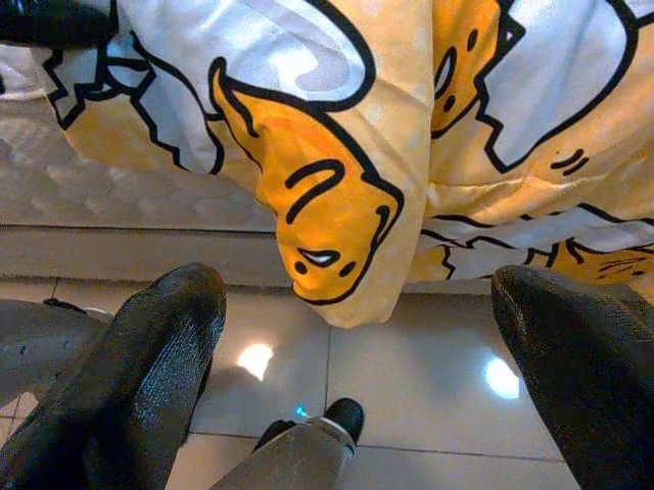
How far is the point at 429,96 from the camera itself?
224 mm

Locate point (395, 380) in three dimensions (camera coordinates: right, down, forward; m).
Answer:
(0.118, 0.239, 0.706)

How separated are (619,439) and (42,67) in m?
0.361

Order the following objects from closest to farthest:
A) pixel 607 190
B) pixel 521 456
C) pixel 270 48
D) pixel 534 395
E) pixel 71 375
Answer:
pixel 71 375 < pixel 534 395 < pixel 270 48 < pixel 607 190 < pixel 521 456

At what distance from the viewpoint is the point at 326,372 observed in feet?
2.356

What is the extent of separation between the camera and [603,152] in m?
0.288

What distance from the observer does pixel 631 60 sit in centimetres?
25.0

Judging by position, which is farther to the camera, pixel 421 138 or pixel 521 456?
pixel 521 456

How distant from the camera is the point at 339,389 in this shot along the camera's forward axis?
0.707m

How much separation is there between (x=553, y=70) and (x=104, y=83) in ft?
0.975

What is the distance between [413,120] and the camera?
228mm

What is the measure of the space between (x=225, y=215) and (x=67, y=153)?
17.0 cm

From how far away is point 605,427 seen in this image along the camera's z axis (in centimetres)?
6.7

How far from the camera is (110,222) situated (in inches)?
21.30

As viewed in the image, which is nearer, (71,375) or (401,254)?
(71,375)

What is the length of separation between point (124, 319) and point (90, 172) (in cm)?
41.3

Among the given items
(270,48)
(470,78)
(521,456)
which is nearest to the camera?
(270,48)

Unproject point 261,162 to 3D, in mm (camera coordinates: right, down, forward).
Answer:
(-42, -50, 268)

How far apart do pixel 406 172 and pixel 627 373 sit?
194mm

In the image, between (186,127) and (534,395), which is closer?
(534,395)

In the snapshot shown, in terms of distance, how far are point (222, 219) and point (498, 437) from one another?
0.553 m

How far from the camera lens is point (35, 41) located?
0.251 m

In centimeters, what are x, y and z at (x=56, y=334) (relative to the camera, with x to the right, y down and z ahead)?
(-24.2, 8.5, 37.3)
